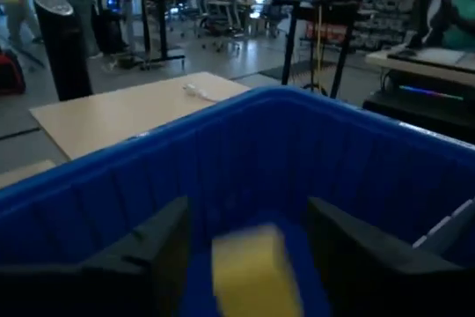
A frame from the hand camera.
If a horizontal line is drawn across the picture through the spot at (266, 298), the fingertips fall above it.
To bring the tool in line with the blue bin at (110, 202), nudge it left.
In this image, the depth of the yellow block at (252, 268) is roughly 9 cm.
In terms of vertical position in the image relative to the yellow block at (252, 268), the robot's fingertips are further up.
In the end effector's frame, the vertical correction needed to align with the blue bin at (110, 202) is 8 cm down.
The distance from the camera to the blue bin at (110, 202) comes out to 27 cm.
